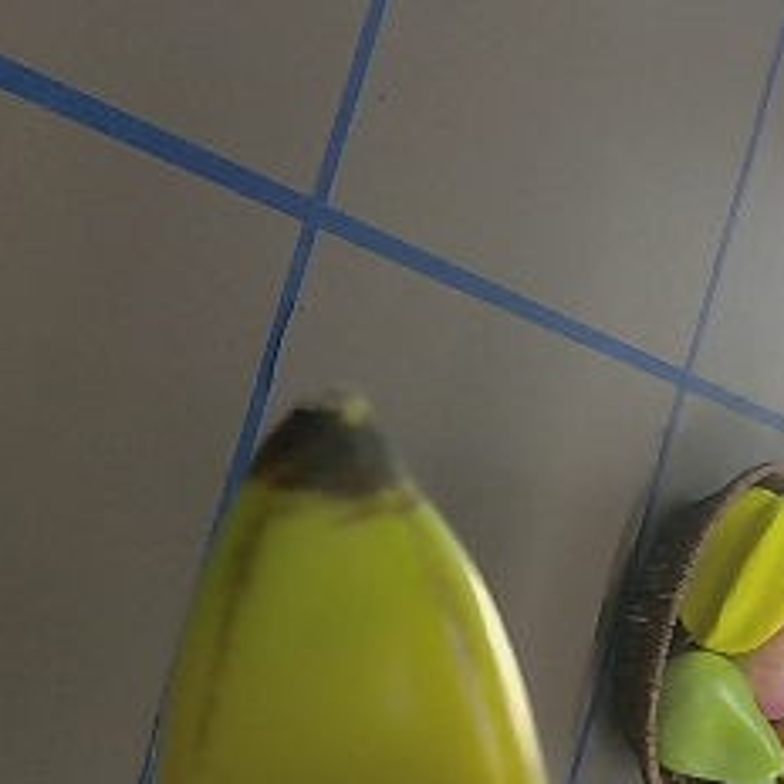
<question>How much is the width of the green pear located at (718, 741)?</question>
<answer>Approx. 6.5 cm</answer>
<question>Checking: how far is the green pear located at (718, 741) from the basket located at (650, 633)?</question>
<answer>Approx. 9.0 cm</answer>
<question>Checking: how far is the green pear located at (718, 741) from my camera right now?</question>
<answer>Approx. 95.7 cm</answer>
